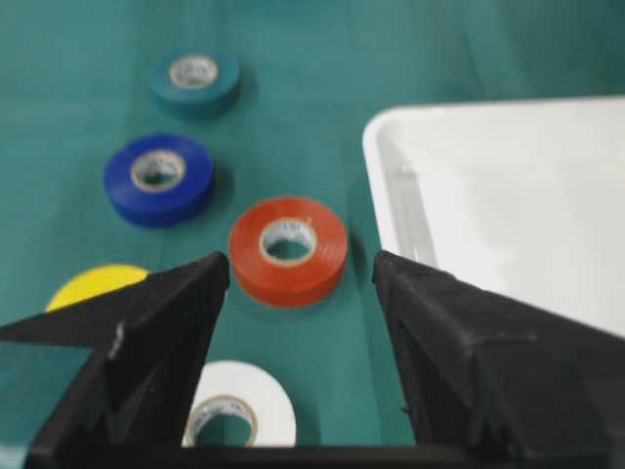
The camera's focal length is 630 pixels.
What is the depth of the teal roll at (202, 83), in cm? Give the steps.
Real span ≈ 7.1 cm
Opposite edges: (148, 83), (239, 83)
Span in the image = 239 - 148 = 91 px
Distance from the camera = focal length * real span / span in the image = 630 * 7.1 / 91 = 49.2 cm
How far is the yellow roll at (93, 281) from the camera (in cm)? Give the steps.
Real span ≈ 5.0 cm
Opposite edges: (54, 295), (138, 267)
Span in the image = sqrt((138 - 54)^2 + (295 - 267)^2) = 89 px
Distance from the camera = focal length * real span / span in the image = 630 * 5.0 / 89 = 35.4 cm
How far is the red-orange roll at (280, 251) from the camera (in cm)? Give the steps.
Real span ≈ 7.1 cm
Opposite edges: (230, 251), (346, 251)
Span in the image = 346 - 230 = 116 px
Distance from the camera = focal length * real span / span in the image = 630 * 7.1 / 116 = 38.6 cm
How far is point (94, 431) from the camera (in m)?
0.082
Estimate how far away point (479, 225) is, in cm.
42.3
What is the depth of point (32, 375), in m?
0.080
